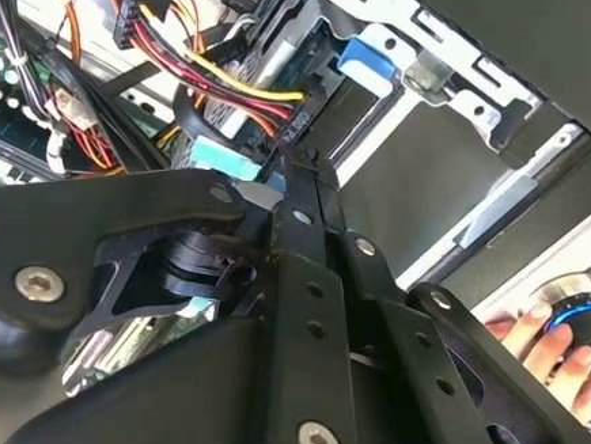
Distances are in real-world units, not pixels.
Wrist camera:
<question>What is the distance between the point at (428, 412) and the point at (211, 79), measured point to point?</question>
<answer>12.2 centimetres</answer>
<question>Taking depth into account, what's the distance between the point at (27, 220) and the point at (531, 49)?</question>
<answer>12.5 centimetres</answer>
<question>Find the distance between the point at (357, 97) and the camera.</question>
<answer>16.6 centimetres</answer>
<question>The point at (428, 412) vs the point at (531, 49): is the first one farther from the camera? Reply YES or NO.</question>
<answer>NO</answer>
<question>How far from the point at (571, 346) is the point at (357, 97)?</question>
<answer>32.4 centimetres</answer>
